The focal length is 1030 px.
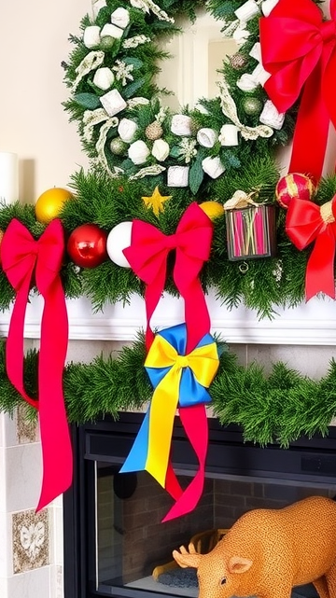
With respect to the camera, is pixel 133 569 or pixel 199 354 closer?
pixel 199 354

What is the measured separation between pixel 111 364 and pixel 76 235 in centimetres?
29

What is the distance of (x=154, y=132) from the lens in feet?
7.42

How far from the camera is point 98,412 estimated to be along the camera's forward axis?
2.43 m

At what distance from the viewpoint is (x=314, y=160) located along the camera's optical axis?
2080 mm

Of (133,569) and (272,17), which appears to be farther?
(133,569)

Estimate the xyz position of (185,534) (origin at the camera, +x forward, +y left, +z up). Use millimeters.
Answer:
(2554, -43, -591)

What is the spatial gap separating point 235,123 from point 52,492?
873mm

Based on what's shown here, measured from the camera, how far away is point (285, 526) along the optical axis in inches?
81.5

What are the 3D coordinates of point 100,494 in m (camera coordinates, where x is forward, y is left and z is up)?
(2.63, 0.17, -0.51)

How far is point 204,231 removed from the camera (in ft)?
6.57

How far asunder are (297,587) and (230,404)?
60cm

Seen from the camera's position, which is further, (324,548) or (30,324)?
(30,324)

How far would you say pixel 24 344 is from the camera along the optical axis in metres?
2.64

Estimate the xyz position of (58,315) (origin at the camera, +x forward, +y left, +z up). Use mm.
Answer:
(2261, 242, -37)

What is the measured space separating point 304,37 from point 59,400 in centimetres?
91

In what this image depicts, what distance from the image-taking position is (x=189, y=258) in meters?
2.02

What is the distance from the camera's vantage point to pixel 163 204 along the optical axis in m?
2.15

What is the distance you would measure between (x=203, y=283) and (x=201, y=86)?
47 cm

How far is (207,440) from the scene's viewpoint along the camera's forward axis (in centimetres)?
212

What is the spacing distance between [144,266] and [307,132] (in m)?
0.43
